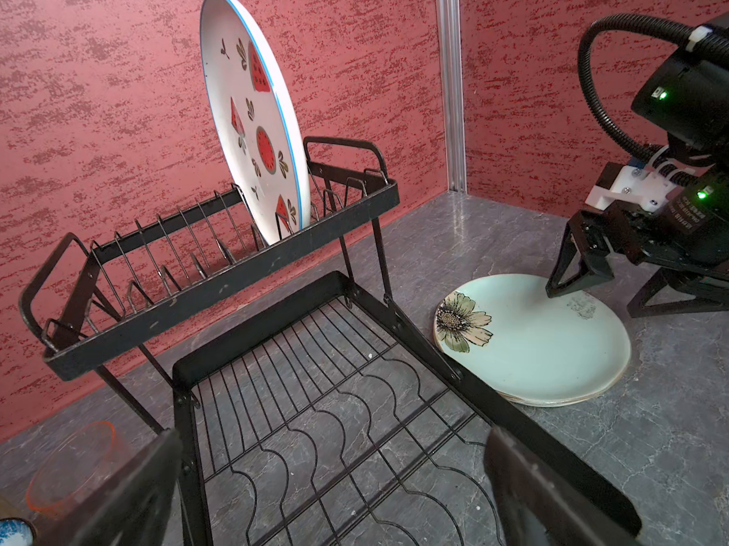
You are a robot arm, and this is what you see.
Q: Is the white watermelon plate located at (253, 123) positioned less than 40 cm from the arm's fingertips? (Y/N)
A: Y
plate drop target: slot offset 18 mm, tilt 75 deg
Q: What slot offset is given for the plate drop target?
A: 18 mm
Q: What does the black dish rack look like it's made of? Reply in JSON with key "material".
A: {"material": "metal"}
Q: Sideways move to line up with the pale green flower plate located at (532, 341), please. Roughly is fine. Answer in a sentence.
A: The left/right displacement of the pale green flower plate located at (532, 341) relative to the tool tip is 25 cm to the right.
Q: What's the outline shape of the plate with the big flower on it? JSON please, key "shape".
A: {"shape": "round"}
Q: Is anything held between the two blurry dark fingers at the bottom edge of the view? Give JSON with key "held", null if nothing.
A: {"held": null}
